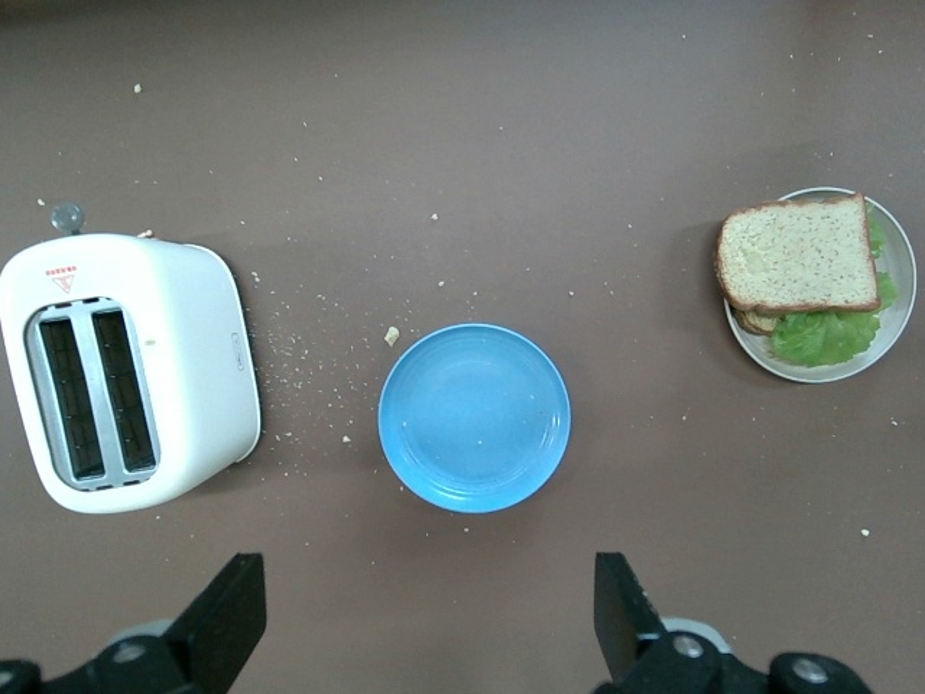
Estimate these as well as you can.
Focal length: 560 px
Question: Which way, right or left, should the toaster be pushed, as seen from the camera, to bring it to the middle of the picture?
1. right
2. left
Answer: 1

Question: Suppose the image were accidentally flipped left-to-right. On which side of centre would the toaster then be, left or right?
1. right
2. left
Answer: 1

